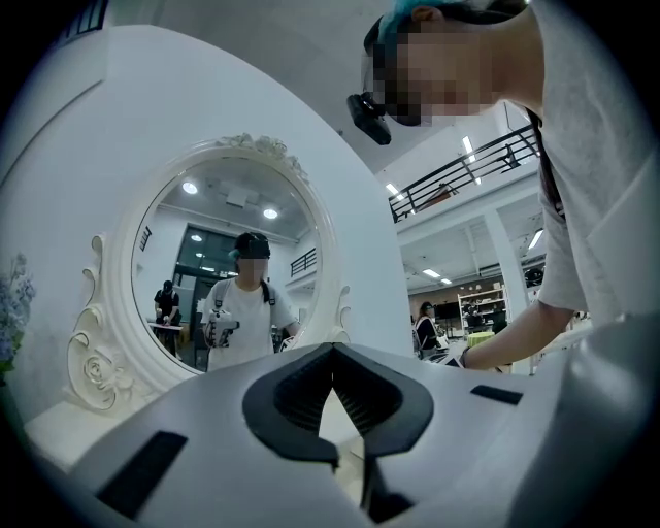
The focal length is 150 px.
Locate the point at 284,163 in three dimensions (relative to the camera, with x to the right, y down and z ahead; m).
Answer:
(-0.150, -0.334, 0.445)

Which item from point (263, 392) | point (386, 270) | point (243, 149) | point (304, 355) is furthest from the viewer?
point (386, 270)

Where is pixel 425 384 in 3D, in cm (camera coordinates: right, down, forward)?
(4.1, 5.2, 5.1)

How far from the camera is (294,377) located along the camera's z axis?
64mm

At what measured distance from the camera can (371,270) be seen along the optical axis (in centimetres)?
60.1

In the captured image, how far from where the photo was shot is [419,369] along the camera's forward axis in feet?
0.206

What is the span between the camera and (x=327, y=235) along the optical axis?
47.7 centimetres

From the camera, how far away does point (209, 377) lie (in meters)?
0.052

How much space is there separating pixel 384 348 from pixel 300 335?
1.160 ft

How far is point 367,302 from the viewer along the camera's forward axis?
0.524 metres

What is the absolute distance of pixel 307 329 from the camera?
363 millimetres

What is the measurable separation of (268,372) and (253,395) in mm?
17

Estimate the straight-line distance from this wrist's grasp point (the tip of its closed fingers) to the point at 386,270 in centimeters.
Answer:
63.7

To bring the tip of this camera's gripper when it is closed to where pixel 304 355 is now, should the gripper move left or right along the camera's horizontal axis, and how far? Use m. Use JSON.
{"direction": "left", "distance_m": 0.023}

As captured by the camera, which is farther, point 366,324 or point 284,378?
point 366,324

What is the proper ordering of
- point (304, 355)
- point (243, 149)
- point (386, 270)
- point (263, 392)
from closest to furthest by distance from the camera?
point (263, 392), point (304, 355), point (243, 149), point (386, 270)

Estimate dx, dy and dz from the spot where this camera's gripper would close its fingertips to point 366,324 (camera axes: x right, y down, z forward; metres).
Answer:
(0.114, 0.144, 0.382)

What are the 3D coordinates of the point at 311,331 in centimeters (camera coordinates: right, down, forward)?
(-4.3, 16.0, 35.6)

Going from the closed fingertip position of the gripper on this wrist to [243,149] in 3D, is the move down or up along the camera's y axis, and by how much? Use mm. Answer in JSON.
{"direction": "up", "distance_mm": 400}

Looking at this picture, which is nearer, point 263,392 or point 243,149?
point 263,392

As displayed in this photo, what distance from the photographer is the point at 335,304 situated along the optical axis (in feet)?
1.366

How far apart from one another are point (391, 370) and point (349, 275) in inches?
16.95

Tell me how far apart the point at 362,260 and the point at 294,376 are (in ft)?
1.766

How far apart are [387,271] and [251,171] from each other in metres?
0.668

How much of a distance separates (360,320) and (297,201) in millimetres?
443

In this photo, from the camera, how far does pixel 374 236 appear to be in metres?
0.715
